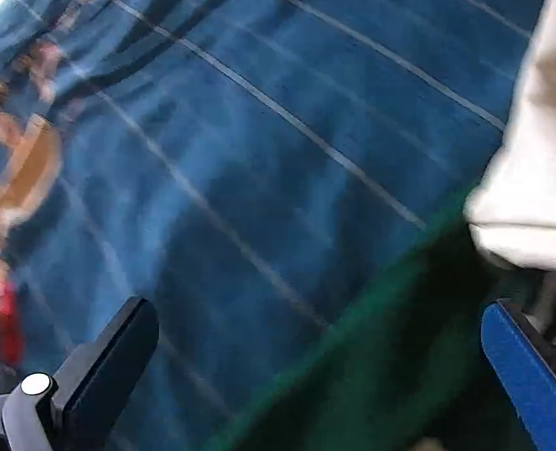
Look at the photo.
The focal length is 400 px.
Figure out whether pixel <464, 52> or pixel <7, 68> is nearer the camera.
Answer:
Pixel <464, 52>.
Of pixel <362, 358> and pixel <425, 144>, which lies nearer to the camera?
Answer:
Pixel <362, 358>.
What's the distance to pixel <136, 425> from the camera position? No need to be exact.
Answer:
187 mm.
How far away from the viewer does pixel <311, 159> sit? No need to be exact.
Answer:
192 mm.
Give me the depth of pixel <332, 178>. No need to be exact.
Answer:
187 mm.
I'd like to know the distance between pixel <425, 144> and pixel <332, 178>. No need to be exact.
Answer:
48 mm.
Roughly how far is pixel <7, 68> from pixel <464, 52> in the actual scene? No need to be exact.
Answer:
394 mm.
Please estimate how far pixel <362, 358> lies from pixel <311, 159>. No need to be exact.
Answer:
97 mm.
